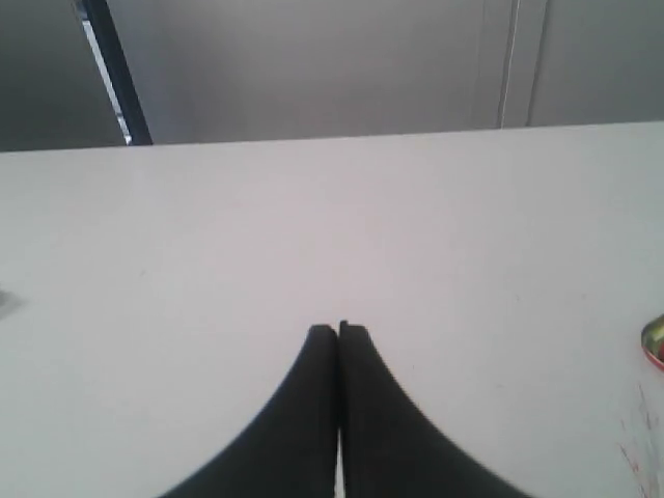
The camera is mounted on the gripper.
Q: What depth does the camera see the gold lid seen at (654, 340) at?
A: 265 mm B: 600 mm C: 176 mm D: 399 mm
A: D: 399 mm
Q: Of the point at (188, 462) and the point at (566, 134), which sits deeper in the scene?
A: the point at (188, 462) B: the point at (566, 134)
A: B: the point at (566, 134)
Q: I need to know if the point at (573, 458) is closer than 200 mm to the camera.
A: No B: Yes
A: A: No
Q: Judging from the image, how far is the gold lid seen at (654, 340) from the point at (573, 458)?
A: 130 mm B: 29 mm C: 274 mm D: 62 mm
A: A: 130 mm
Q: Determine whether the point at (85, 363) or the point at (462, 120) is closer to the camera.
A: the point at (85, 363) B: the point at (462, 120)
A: A: the point at (85, 363)
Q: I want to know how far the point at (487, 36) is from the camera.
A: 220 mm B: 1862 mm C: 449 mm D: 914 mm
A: D: 914 mm
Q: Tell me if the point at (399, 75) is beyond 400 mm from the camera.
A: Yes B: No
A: A: Yes
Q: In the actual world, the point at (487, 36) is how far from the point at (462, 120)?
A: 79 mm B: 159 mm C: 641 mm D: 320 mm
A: B: 159 mm
